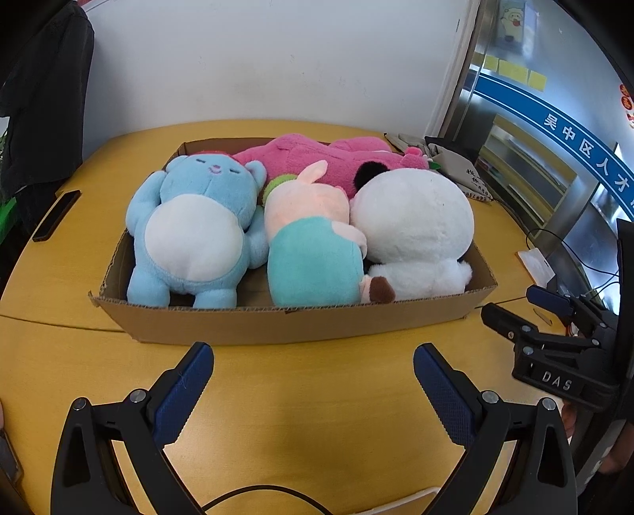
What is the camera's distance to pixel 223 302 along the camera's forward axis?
22.3 cm

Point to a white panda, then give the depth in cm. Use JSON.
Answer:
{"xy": [412, 226], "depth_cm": 22.9}

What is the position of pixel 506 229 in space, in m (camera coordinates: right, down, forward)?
(0.562, -0.127, 0.540)

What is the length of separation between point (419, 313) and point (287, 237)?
0.157 meters

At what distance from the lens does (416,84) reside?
0.677 meters

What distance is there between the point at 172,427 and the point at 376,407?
0.211 meters

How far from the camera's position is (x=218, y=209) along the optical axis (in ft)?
0.710

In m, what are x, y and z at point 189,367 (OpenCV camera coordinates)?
(-0.050, 0.038, 0.085)

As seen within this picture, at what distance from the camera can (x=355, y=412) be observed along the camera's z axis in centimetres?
21.4

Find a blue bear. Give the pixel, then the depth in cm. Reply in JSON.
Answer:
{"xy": [194, 234], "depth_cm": 19.7}

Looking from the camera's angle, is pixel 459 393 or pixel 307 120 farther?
pixel 307 120

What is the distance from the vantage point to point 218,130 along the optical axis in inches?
24.54

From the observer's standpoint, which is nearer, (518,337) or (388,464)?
(518,337)

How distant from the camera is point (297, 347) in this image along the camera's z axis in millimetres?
252

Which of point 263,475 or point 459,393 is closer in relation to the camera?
point 459,393

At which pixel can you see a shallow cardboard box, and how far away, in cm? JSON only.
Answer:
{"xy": [277, 327], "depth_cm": 20.8}

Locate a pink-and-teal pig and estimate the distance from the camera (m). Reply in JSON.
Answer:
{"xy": [313, 246], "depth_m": 0.209}

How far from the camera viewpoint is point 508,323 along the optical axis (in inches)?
4.99

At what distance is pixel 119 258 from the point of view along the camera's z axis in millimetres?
193

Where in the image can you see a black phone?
(56, 216)

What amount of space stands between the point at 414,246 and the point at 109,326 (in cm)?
36.7

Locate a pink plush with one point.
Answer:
(313, 159)

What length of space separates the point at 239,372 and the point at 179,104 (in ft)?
2.925
